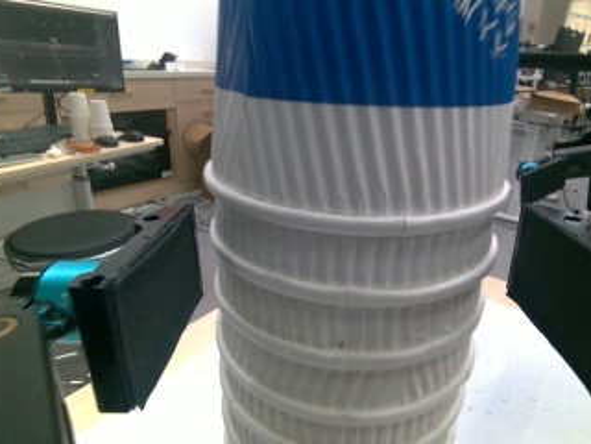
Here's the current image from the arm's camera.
For this image, determine the depth of the point at (54,63). Give it in centimeters. Leave out the unit.

160

The point at (529,387) — depth? Give it in centimeters. Leave out the unit.

43

What's the depth of the point at (575,84) in this frame? Give it in centimeters. Leave out the unit.

244

